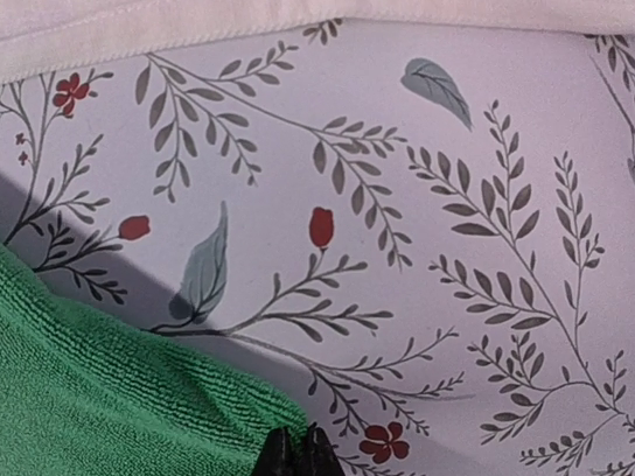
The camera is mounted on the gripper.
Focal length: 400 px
Q: To keep a napkin apart from the cream towel at pixel (49,15), which side of the photo, right or left, should it be placed on?
A: right
Q: If the green towel at pixel (60,412) is the target, which direction of camera turn would worsen the aim, left or right?
A: right
